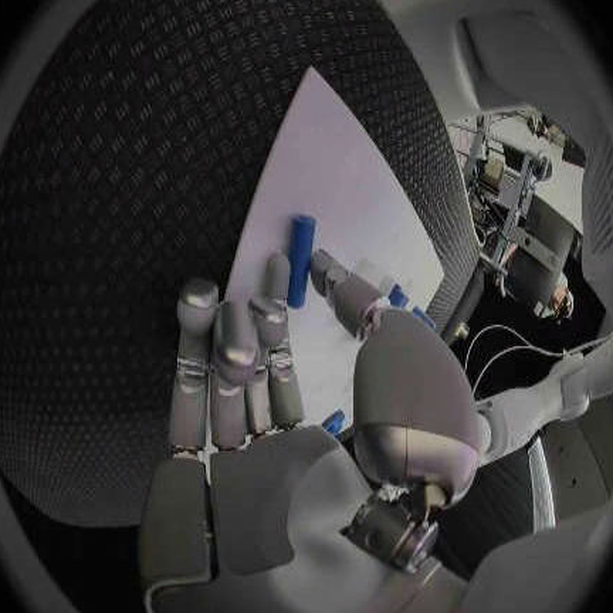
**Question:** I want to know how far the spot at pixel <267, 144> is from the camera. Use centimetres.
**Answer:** The depth is 8.8 cm.

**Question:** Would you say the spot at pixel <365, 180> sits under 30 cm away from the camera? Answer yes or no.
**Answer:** Yes.

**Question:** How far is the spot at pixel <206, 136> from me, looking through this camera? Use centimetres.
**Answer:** It's roughly 7.2 cm from the lens.

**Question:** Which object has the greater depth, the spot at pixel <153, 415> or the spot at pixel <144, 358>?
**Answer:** The spot at pixel <153, 415>.

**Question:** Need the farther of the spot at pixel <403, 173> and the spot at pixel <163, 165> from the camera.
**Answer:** I think the spot at pixel <403, 173>.

